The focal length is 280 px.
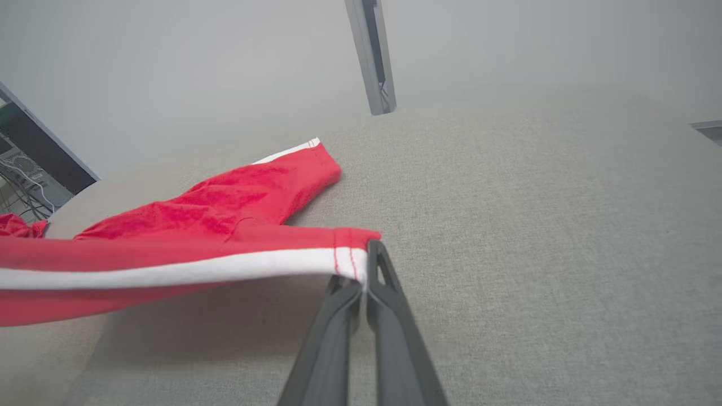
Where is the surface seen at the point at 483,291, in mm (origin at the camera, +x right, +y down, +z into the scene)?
(92, 50, 206)

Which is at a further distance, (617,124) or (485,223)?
(617,124)

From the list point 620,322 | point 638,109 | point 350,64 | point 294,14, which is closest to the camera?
point 620,322

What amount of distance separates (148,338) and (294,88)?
64.4 centimetres

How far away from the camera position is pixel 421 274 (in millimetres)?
224

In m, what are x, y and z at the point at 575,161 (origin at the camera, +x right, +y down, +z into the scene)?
(0.217, -0.064, 0.275)

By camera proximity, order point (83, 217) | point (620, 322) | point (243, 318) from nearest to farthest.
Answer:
point (620, 322) → point (243, 318) → point (83, 217)

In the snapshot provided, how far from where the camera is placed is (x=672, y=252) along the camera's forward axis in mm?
191

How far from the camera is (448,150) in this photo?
12.99 inches

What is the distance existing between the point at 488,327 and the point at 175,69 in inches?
34.28

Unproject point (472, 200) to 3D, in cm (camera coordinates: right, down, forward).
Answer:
(10.7, -2.3, 26.5)

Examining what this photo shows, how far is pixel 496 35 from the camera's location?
0.60 metres

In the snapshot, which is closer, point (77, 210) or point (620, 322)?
point (620, 322)

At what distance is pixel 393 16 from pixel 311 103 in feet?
0.92

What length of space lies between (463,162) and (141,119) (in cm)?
90.7

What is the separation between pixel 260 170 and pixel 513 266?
29.5 cm

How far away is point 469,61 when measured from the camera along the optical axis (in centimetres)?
64.1

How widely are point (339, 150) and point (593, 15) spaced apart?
63.5 centimetres

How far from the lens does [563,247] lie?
0.699 ft

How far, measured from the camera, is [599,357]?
162 mm

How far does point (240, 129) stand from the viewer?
79.2 centimetres

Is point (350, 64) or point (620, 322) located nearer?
point (620, 322)

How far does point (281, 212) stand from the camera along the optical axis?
11.37 inches
